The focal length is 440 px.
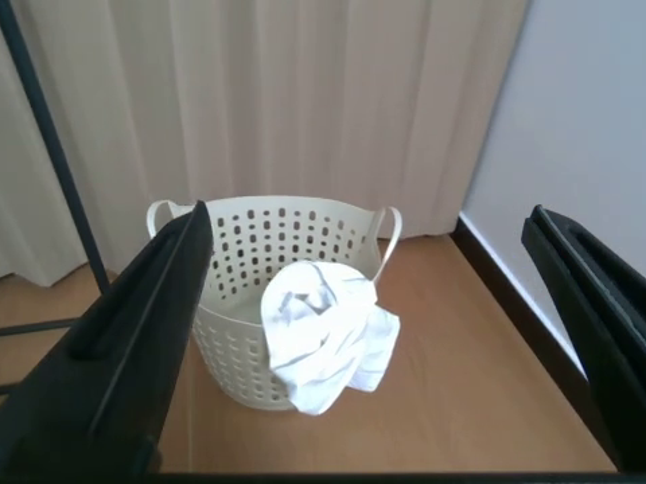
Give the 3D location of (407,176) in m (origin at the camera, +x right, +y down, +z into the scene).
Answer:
(0.247, -0.193, 1.273)

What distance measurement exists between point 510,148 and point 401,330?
57.8cm

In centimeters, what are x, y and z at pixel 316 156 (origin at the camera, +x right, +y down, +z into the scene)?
(-1.7, -22.8, 115.4)

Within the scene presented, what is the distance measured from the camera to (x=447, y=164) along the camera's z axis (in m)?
1.281

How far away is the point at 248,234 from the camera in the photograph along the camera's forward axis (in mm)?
1028

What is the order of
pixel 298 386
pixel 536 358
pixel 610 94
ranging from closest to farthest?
pixel 298 386
pixel 610 94
pixel 536 358

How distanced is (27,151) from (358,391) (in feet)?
3.021

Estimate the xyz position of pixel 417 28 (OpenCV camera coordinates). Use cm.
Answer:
(22.3, -50.4, 100.8)

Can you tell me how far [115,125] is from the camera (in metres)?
0.990

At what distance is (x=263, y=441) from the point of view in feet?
2.875

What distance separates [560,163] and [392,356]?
1.999 feet

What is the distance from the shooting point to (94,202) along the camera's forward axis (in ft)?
3.423

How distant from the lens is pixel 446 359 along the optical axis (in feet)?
3.479

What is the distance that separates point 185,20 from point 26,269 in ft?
2.407

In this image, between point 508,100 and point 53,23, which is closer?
point 53,23

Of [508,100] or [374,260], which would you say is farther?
[508,100]

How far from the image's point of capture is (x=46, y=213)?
42.03 inches

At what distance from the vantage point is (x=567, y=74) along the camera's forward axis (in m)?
0.952

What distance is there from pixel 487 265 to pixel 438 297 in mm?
191

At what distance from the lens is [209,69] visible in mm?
955

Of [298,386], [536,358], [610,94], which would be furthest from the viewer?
[536,358]

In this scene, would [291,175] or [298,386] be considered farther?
[291,175]

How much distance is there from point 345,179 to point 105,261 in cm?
68.6
